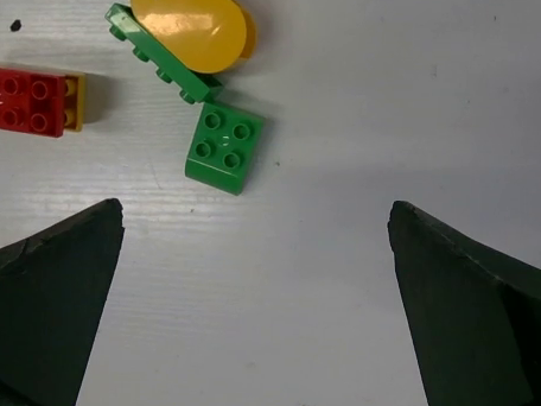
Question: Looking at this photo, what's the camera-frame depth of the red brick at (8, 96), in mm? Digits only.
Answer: 236

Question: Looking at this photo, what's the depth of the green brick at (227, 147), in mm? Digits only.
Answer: 246

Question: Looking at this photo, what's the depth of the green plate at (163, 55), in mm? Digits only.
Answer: 229

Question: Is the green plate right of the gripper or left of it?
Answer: left

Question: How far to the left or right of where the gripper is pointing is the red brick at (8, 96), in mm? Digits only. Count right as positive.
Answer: -129

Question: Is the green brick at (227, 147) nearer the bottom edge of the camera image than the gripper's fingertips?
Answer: no

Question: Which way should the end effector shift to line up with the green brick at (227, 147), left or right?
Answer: left

